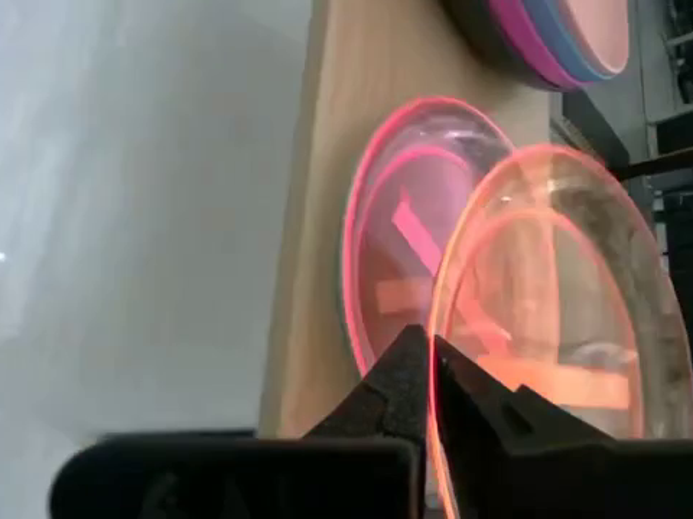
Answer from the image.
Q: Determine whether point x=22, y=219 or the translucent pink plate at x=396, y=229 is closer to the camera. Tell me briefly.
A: Closer: the translucent pink plate at x=396, y=229
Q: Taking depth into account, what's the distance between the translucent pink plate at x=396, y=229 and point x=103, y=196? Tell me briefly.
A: Approximately 168 millimetres.
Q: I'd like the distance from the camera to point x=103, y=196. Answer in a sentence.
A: Point x=103, y=196 sits about 249 millimetres away.
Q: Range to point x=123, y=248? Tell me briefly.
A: Around 253 millimetres.
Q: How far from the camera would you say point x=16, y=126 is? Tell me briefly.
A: About 227 millimetres.
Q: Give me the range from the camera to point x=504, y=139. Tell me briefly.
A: 207 millimetres or so.
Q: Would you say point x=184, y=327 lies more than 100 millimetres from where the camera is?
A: yes
